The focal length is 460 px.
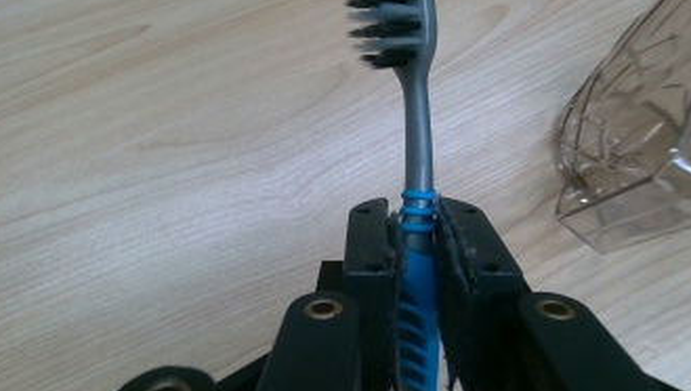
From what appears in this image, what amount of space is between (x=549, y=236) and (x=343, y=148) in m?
0.098

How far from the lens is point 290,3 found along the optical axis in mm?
228

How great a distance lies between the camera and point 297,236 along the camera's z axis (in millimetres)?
189

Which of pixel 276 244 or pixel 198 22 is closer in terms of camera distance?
pixel 276 244

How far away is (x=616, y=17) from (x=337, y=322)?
0.812ft

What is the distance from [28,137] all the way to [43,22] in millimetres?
59

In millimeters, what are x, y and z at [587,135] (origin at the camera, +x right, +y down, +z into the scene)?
(97, -24, 178)

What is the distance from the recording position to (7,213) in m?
0.187

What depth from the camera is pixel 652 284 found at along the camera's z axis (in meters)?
0.188

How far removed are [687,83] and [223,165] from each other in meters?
0.167

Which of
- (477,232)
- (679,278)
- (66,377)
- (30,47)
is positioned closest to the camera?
(477,232)

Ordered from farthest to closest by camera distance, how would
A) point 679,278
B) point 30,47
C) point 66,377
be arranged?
point 30,47 → point 679,278 → point 66,377

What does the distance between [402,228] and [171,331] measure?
116mm

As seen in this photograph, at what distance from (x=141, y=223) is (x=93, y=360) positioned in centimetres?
5.4

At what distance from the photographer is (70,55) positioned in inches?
8.37

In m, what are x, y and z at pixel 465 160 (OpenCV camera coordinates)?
(0.054, -0.016, 0.204)

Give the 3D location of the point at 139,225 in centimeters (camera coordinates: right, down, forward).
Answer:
(-8.3, 1.2, 18.8)

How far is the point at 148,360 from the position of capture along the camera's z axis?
170mm

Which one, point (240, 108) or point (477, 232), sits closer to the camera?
point (477, 232)

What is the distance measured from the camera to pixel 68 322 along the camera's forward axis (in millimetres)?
174

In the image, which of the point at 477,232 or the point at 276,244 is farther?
the point at 276,244

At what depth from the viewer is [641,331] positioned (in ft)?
0.594

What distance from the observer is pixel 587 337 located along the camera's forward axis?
0.210ft
